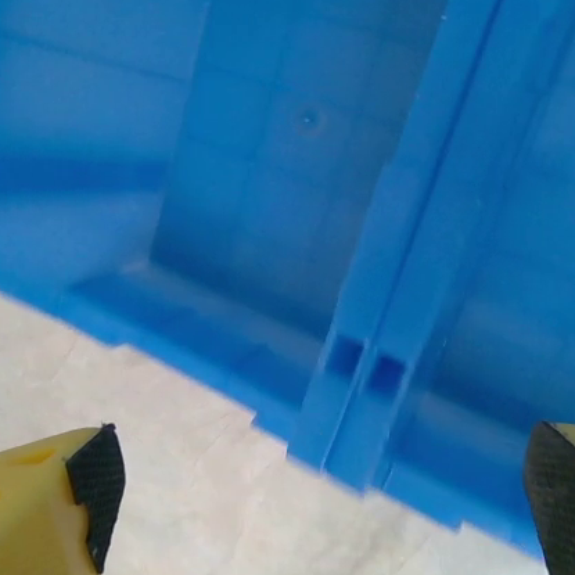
hmm, the blue bin at x=410, y=178... left of my hand or right? Answer: right
For the tool to point directly at the blue bin at x=410, y=178, does it move up or down in the camera picture? Answer: up
How far in the gripper's pointing direction does the blue bin at x=410, y=178 lie beyond the fingertips? Measure in cm. Roughly is fine. Answer: 5
